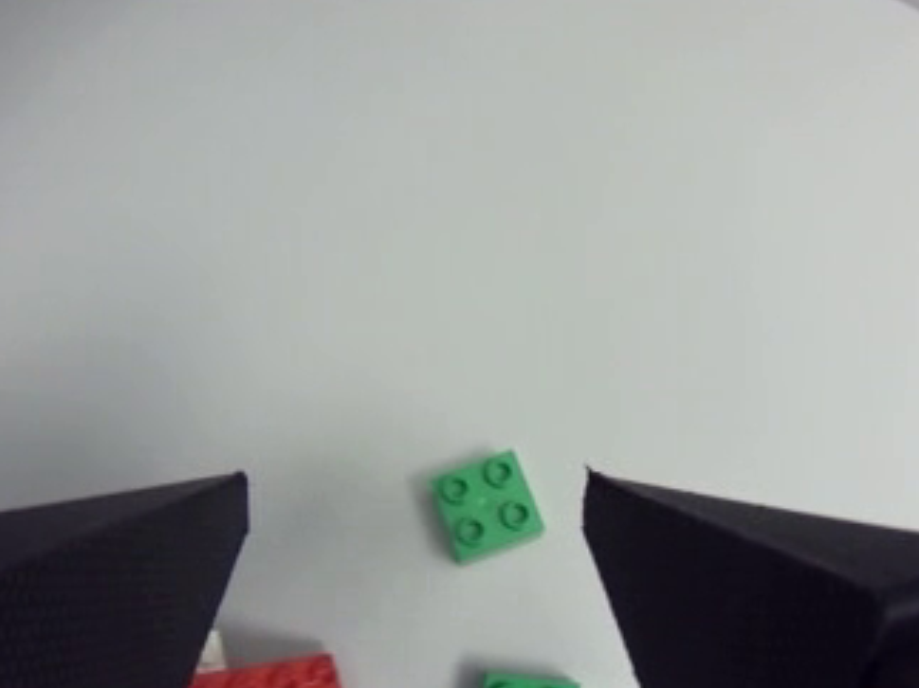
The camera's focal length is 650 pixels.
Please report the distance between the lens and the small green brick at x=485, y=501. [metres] 0.216 metres.
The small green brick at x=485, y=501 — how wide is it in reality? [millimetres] Looks like 30 millimetres.
